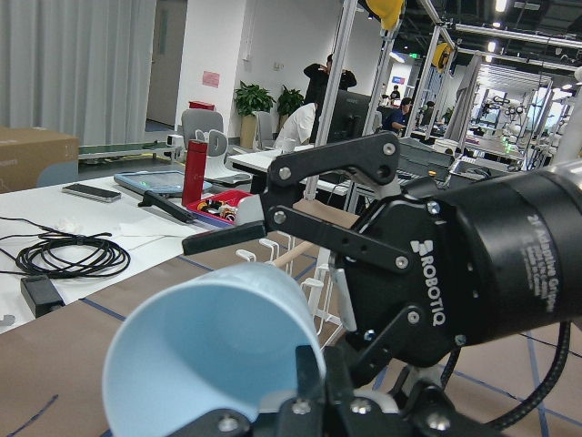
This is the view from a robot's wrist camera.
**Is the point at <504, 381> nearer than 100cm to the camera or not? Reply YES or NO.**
YES

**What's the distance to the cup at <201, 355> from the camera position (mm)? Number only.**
195

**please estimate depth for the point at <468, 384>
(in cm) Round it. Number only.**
67

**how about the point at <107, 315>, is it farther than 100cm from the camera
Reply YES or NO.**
NO

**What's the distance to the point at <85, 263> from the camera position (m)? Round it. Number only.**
0.92

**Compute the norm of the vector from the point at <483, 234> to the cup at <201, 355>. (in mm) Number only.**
136

